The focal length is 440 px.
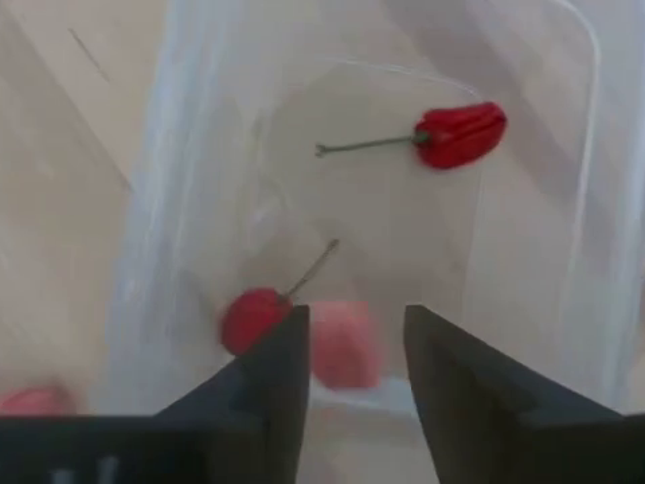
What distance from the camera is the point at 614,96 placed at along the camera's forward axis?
162mm

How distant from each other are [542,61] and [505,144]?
35 mm

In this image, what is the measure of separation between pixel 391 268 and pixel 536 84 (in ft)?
0.287

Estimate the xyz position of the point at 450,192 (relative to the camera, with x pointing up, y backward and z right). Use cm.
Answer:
(1.8, -15.7, 4.6)

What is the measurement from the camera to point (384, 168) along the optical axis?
15.6cm

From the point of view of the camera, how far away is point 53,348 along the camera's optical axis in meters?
0.150

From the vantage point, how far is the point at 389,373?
0.502ft

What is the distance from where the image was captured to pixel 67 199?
0.152m

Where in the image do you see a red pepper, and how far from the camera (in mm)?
[460, 135], 147 mm

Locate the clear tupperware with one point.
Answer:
[179,202]

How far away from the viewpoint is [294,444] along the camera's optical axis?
8.0 cm

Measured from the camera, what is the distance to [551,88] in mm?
161

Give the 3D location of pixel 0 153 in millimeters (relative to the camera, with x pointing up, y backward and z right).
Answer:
(31, -152, -113)

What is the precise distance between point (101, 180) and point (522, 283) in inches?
6.08

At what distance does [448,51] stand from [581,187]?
70mm

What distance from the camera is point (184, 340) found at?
152 millimetres

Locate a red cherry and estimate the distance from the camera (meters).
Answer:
(251, 320), 0.140 meters
